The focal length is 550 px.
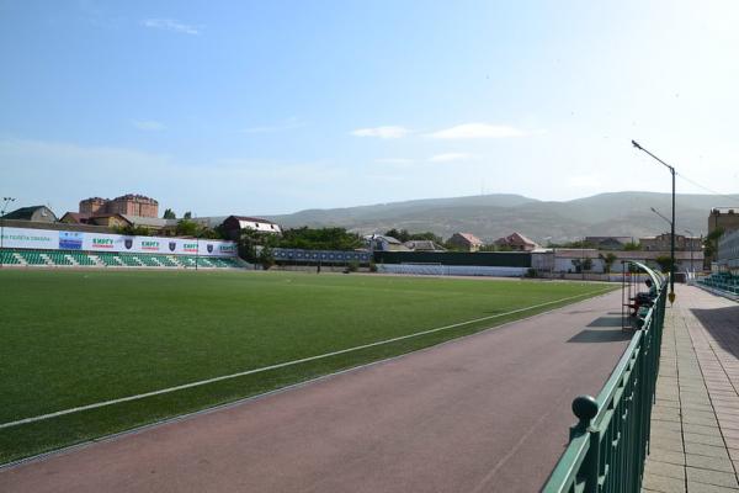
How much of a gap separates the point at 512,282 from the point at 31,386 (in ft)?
195

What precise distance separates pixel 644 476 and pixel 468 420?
2.34m

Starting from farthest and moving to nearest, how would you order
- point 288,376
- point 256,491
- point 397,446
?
point 288,376, point 397,446, point 256,491

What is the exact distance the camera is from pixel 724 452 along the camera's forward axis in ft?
19.2

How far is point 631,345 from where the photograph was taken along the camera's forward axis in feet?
14.8

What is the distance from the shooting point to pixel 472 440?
6375 millimetres

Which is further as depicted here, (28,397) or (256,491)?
(28,397)

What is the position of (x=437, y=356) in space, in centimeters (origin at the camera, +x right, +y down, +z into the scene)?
(148, 239, 1194)

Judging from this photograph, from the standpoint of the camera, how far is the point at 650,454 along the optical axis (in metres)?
5.85

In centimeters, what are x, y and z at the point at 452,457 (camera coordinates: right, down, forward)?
(88, 223, 581)

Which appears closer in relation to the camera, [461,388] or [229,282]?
[461,388]

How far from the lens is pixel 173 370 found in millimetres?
9820

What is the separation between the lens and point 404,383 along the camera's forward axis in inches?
365

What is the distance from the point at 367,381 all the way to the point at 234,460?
403cm

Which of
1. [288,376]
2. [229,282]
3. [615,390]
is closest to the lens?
[615,390]

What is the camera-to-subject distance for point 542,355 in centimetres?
1250

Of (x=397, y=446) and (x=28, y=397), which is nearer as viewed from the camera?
(x=397, y=446)

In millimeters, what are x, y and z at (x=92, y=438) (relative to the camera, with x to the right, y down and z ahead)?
(-3058, 2118, 6086)

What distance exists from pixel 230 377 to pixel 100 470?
4104 millimetres

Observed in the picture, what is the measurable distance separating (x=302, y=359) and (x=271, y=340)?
8.72ft

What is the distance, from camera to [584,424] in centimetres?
231

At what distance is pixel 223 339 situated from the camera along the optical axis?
45.1ft

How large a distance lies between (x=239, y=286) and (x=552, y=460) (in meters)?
34.0
